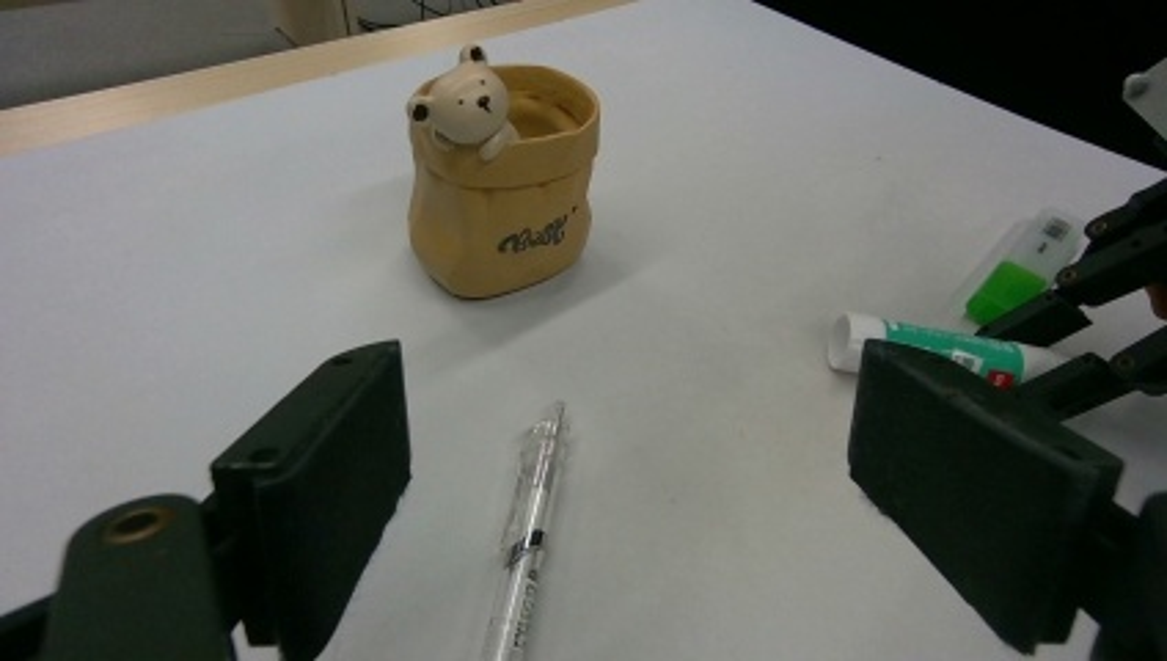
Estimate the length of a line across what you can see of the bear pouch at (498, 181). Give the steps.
True size ≈ 7.2 cm
Edges: (415, 179), (588, 184)
Apparent size = √((588 - 415)² + (184 - 179)²) = 173 px
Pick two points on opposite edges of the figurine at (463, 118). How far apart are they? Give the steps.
True size ≈ 3.3 cm
Edges: (437, 145), (501, 81)
Apparent size = √((501 - 437)² + (145 - 81)²) = 91 px
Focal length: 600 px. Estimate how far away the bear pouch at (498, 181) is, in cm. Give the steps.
Depth = focal length × true size / apparent size = 600 × 7.2 / 173 = 25.0 cm
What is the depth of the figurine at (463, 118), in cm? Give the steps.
Depth = focal length × true size / apparent size = 600 × 3.3 / 91 = 21.8 cm
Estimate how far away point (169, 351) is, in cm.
23.7
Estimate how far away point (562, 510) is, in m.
0.208
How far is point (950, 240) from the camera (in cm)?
34.0
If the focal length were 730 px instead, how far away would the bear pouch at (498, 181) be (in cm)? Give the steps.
Depth = focal length × true size / apparent size = 730 × 7.2 / 173 = 30.4 cm
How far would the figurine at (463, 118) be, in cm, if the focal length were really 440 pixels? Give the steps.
Depth = focal length × true size / apparent size = 440 × 3.3 / 91 = 16.0 cm
